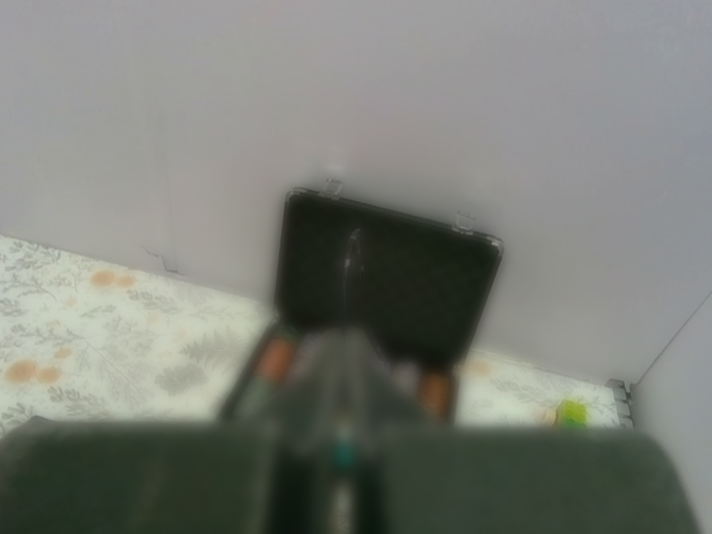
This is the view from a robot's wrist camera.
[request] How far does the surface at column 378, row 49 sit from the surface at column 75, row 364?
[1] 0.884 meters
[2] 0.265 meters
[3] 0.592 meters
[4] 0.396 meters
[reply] [3]
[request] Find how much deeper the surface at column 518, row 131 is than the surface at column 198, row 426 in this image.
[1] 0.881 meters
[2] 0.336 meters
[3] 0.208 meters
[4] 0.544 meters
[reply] [4]
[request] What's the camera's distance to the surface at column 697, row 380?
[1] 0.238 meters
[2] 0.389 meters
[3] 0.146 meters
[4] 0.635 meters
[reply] [4]
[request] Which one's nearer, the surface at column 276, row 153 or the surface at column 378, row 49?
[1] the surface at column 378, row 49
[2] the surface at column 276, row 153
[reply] [1]
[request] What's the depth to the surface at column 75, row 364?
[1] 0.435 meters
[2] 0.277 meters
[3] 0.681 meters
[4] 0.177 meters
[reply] [3]
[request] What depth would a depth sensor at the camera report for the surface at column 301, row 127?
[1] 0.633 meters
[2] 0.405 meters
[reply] [1]
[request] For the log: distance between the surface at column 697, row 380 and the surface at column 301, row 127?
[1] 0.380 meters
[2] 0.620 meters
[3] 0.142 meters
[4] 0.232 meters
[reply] [2]
